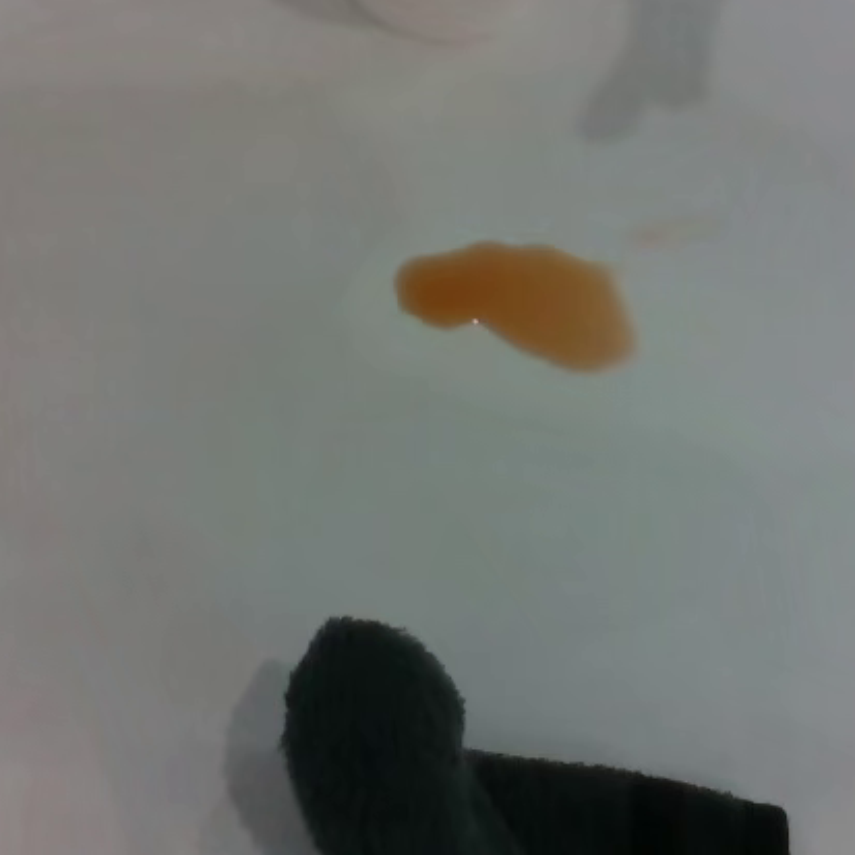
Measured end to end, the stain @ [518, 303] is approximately 0.054 meters.
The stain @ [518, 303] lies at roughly 0.288 meters from the camera.
